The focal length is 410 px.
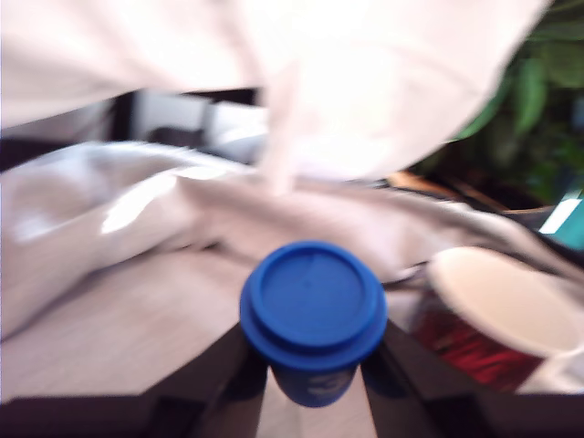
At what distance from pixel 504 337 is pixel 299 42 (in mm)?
203

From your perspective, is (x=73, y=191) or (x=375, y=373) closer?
(x=375, y=373)

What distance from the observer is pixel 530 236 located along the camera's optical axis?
0.398 metres

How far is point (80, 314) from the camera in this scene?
22.2cm

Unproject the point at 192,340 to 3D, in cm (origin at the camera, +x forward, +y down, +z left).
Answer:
(22.6, 6.7, 5.6)

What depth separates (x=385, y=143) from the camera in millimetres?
359

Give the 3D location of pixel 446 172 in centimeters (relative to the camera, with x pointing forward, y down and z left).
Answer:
(53.2, -5.9, -19.5)

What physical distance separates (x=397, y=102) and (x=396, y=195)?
0.106 m

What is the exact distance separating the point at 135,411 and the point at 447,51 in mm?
332

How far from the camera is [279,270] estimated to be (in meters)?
0.101

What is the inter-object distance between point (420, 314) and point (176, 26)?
0.207 metres

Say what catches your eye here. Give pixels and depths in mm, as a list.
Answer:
- blue coffee capsule [314, 300]: 95 mm

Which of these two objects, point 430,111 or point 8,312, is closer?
point 8,312

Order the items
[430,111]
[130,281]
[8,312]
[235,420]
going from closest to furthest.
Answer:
1. [235,420]
2. [8,312]
3. [130,281]
4. [430,111]

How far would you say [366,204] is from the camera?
382mm

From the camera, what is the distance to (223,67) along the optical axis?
0.816ft

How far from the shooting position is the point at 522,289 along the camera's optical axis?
23.8 cm

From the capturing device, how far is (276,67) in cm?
26.2
